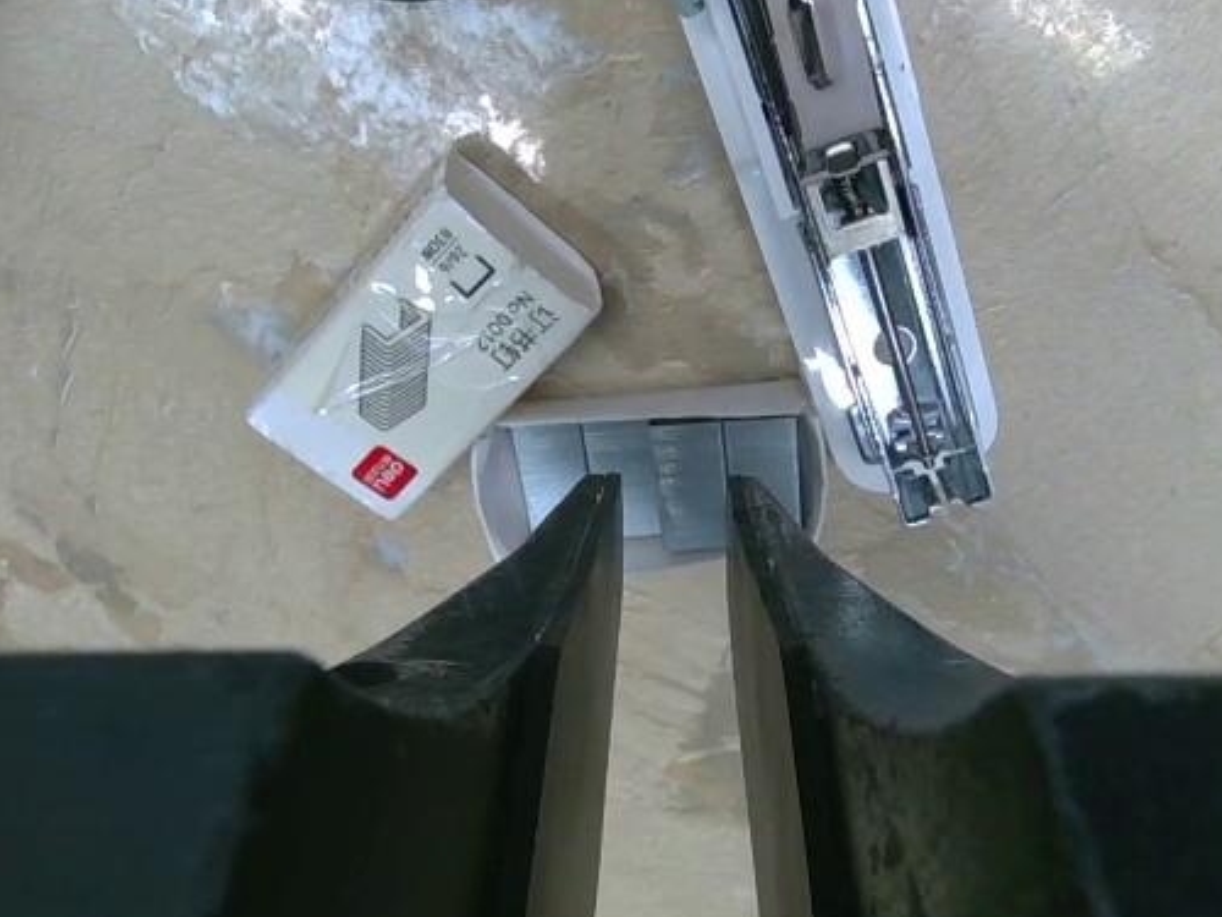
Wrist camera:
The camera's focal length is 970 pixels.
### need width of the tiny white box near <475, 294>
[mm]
Approx. 31 mm

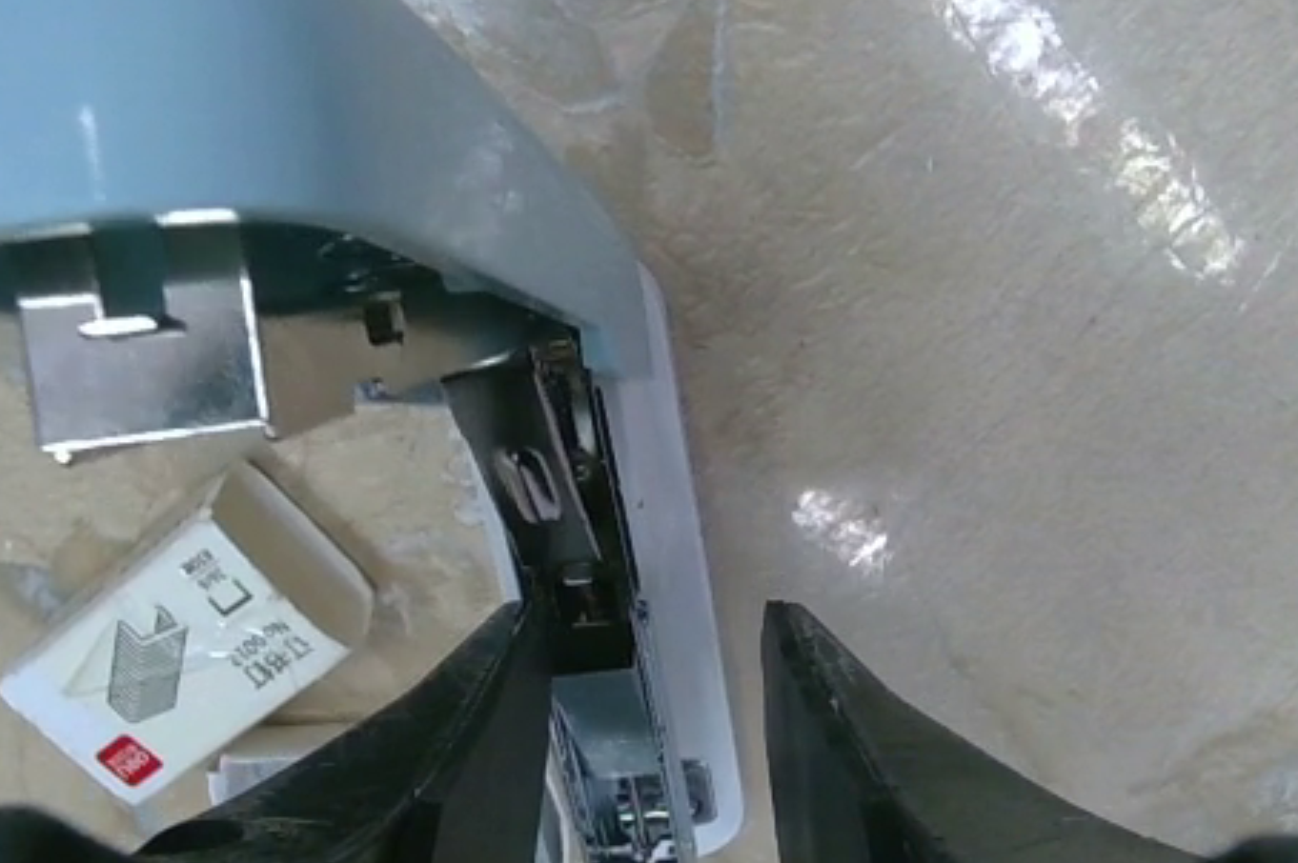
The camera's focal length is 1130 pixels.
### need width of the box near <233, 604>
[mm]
Approx. 32 mm

